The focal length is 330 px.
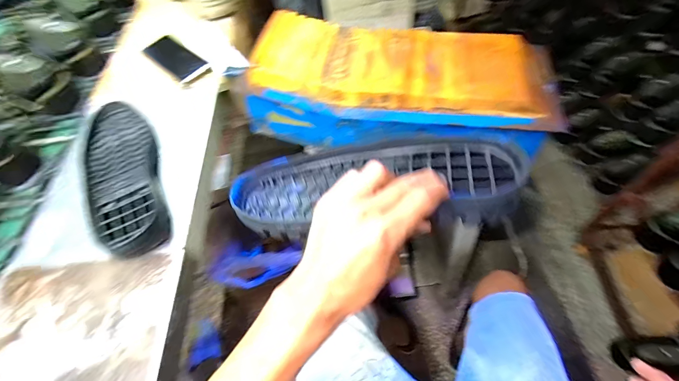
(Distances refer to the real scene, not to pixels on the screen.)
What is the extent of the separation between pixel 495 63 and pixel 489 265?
2.736ft

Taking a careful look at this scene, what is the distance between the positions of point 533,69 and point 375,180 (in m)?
0.318

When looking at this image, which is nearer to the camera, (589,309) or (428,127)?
(428,127)

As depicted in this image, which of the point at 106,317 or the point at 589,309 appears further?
the point at 589,309

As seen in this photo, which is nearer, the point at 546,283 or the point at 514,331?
the point at 514,331

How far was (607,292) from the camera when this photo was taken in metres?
0.962

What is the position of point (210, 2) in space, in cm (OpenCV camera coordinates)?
(-28.9, -42.1, 73.6)

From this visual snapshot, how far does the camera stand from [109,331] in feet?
1.242

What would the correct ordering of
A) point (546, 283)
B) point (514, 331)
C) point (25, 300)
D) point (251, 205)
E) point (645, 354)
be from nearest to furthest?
1. point (251, 205)
2. point (25, 300)
3. point (514, 331)
4. point (645, 354)
5. point (546, 283)

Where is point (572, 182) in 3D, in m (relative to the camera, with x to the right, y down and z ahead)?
(0.797, -0.028, 1.123)

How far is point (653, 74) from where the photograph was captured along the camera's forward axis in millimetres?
884

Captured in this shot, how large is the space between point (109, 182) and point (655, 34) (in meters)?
1.221

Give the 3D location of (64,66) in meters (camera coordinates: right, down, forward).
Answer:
(-0.542, -0.246, 0.649)

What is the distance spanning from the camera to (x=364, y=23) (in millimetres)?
671

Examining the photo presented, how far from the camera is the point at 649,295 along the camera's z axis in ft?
2.795

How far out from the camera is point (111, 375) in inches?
13.69

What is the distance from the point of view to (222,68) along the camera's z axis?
24.95 inches

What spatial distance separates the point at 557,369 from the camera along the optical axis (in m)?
0.479

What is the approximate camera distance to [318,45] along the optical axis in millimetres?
452

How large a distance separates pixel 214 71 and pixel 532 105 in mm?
543

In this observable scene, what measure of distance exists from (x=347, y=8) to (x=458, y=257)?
2.052ft

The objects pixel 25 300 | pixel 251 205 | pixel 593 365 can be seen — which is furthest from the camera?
pixel 593 365

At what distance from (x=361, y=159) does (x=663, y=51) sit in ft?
3.121
